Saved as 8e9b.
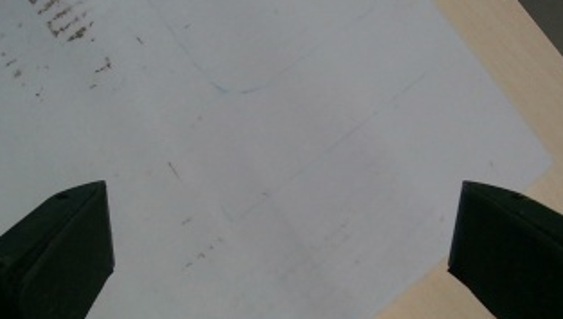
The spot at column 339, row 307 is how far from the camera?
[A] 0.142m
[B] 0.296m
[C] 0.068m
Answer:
[B] 0.296m
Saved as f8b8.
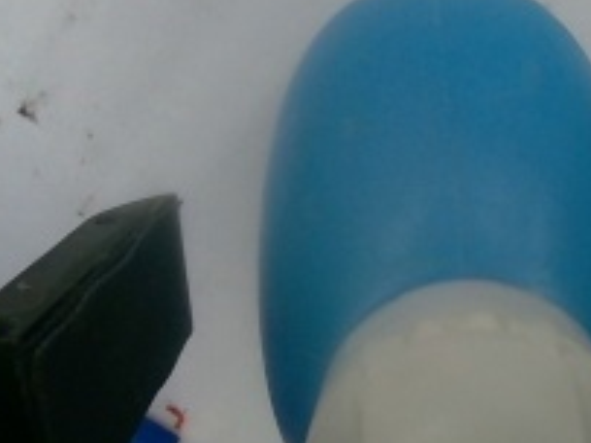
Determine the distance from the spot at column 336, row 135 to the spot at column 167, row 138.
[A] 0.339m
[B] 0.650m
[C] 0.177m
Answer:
[C] 0.177m
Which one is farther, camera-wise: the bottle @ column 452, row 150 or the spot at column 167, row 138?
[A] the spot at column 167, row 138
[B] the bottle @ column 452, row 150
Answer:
[A] the spot at column 167, row 138
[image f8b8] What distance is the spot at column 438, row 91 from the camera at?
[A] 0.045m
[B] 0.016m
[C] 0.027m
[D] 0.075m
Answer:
[D] 0.075m
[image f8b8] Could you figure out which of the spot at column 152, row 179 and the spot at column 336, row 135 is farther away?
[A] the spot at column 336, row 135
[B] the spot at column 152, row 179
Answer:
[B] the spot at column 152, row 179
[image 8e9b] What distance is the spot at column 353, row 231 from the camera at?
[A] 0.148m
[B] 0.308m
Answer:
[B] 0.308m
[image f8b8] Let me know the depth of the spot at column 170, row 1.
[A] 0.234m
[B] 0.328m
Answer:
[A] 0.234m
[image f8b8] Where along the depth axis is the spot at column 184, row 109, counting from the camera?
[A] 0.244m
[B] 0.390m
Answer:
[A] 0.244m
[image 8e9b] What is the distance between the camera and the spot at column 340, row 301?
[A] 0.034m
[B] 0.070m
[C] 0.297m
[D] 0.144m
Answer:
[C] 0.297m
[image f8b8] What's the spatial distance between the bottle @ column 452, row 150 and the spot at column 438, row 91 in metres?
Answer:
0.008m
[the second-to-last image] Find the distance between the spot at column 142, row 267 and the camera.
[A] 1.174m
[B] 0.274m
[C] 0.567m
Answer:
[B] 0.274m
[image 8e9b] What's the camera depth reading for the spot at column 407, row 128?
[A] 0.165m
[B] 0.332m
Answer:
[B] 0.332m
